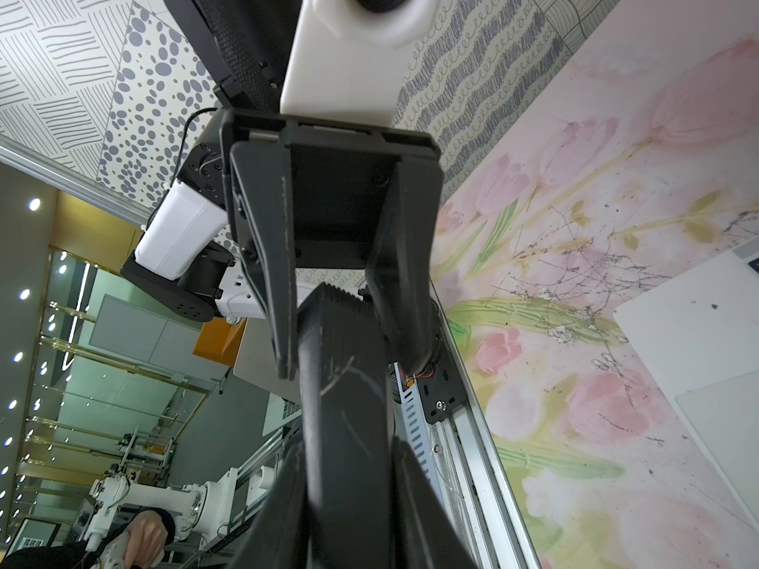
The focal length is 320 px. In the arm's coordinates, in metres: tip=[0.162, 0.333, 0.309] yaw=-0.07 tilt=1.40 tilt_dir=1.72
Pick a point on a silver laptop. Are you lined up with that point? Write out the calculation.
Silver laptop: at (716, 330)
Where the gripper would land if lowered straight down: (348, 459)
Error right in the image ~ 0.100 m
Error up in the image ~ 0.125 m
Image right, in the arm's axes = (cos(yaw), sin(yaw)) = (cos(-0.07), sin(-0.07)) = (0.998, -0.070)
Image up, in the arm's axes = (-sin(yaw), cos(yaw)) = (0.070, 0.998)
Move = error right * image right + error up * image up = 0.100 * (0.998, -0.070) + 0.125 * (0.070, 0.998) = (0.109, 0.118) m
New position = tip + move = (0.162, 0.333) + (0.109, 0.118) = (0.271, 0.451) m
Distance to move = sqrt(0.109**2 + 0.118**2) = 0.161 m
Lined up (within 0.02 m)? 0.161 >= 0.02, so no
